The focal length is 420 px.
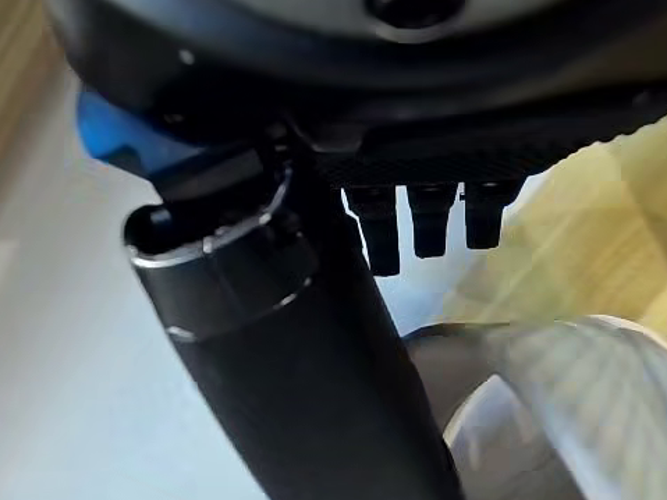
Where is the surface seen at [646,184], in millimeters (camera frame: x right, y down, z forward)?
(144, -30, 184)

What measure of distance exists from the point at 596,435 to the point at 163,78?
0.105 m

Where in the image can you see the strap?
[627,453]

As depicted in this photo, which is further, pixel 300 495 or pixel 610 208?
pixel 610 208

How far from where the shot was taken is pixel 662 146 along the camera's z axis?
0.600 feet

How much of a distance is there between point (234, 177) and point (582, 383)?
0.094 m

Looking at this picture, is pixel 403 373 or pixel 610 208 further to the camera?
pixel 610 208

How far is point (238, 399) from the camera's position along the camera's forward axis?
64 mm

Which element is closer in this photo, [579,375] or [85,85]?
[85,85]

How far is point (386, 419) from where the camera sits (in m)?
0.069

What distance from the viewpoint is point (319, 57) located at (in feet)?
0.156

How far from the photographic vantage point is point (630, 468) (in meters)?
0.082

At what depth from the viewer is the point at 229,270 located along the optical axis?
56mm

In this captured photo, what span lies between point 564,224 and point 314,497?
177 mm

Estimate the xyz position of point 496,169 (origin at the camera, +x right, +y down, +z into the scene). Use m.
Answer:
(0.027, -0.014, 0.070)

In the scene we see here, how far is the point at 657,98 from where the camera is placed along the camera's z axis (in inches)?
2.07

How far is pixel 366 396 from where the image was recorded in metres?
0.067
